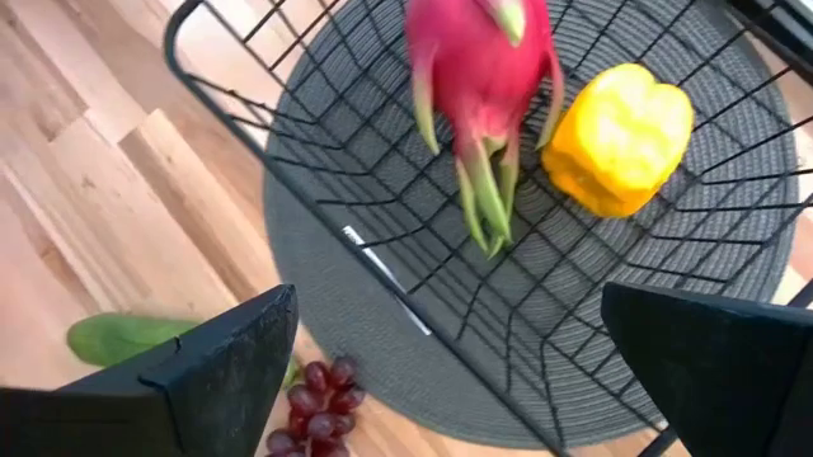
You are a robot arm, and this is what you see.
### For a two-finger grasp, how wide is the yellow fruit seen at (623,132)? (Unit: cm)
roughly 6.7 cm

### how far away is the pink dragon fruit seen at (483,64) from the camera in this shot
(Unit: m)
Its depth is about 0.228 m.

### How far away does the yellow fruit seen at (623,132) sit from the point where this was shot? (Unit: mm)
226 mm from the camera.

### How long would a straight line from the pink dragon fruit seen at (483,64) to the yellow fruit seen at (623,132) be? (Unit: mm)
About 86 mm apart.

